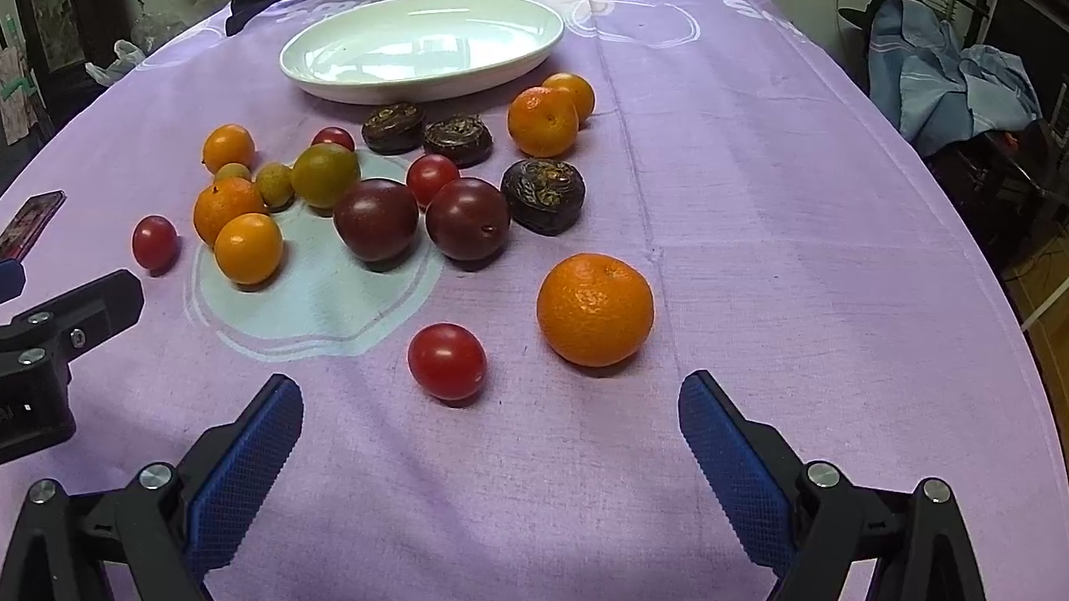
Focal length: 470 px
Prompt: How far from the camera would you say the large orange seen at <594, 305> is? Report lengths in cm. Leave out the unit.
Response: 16.7

Prompt: Between the big orange seen at <230, 198> and the white plate seen at <429, 47>, how far is it? Report lengths in cm. Leave out the unit.
Response: 25.9

Prompt: Hey, how wide's the red tomato seen at <445, 356>? Report lengths in cm. Leave out the unit.
Response: 2.9

